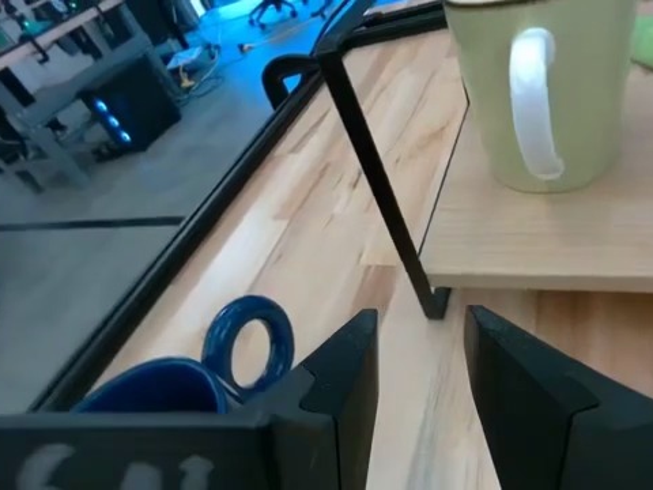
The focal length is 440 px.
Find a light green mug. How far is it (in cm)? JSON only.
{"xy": [544, 48], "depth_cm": 18.7}
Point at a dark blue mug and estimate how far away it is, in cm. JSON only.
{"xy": [173, 383], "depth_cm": 21.3}
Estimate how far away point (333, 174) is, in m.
0.460
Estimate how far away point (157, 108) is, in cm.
322.6
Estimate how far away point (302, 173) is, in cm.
48.2
